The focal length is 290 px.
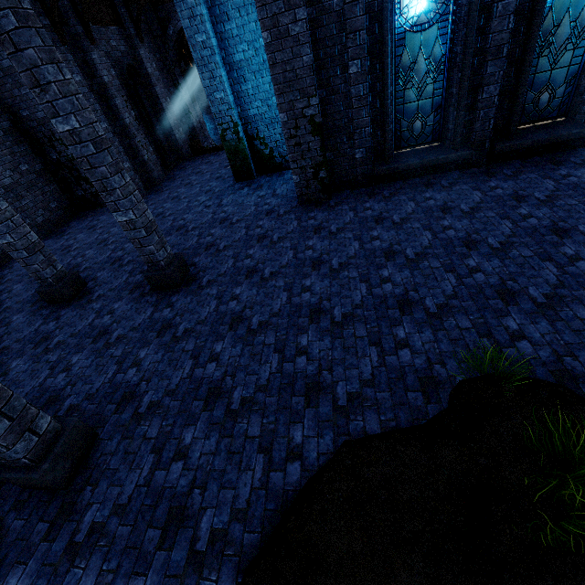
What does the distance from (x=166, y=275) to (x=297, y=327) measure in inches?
134

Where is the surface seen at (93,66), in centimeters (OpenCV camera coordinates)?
(-758, -863, 1116)

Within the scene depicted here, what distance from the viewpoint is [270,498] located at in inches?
125

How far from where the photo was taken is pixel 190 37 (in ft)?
29.2

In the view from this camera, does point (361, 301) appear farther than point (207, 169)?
No

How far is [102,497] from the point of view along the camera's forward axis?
11.7ft

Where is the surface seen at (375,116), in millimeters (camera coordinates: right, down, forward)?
(2133, -4538, 7543)

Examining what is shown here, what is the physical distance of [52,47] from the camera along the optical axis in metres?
4.38

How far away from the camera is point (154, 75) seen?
14727 millimetres

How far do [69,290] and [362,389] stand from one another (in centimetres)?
750

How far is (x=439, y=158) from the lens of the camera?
7723mm

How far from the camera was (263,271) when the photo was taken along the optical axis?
6535 mm

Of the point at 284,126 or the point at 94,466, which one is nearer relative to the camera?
the point at 94,466

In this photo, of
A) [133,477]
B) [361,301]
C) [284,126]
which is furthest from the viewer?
[284,126]

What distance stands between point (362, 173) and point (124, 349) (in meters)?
7.46

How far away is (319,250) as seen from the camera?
21.8ft

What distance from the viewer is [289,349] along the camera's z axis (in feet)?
15.3

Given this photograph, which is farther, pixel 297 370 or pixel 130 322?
pixel 130 322

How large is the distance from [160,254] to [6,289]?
6291mm

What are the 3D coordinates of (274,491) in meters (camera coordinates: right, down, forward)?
(-0.20, 2.19, 3.22)

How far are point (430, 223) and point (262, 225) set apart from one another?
4.31 meters

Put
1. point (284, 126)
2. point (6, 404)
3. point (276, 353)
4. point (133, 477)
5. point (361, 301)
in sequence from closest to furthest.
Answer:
point (6, 404), point (133, 477), point (276, 353), point (361, 301), point (284, 126)

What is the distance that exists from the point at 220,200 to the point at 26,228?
5627 millimetres
